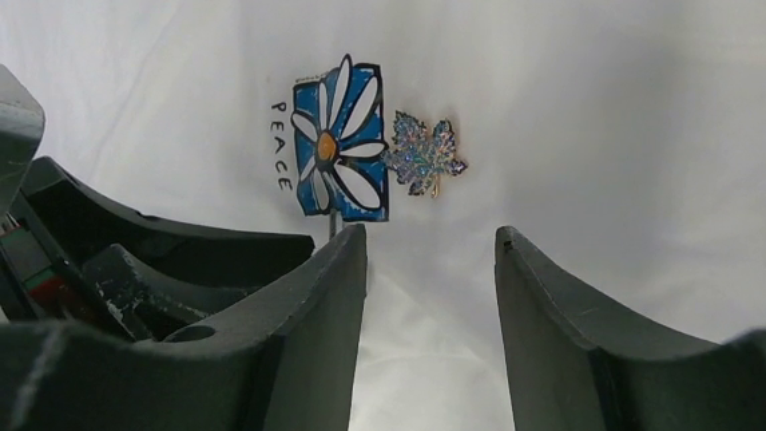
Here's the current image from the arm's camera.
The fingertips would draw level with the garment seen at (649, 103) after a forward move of 54 millimeters.
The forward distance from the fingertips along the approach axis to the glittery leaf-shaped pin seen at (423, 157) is 74 millimeters.
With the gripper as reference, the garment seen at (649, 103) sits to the right.
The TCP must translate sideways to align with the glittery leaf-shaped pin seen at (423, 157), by 4 millimeters left.
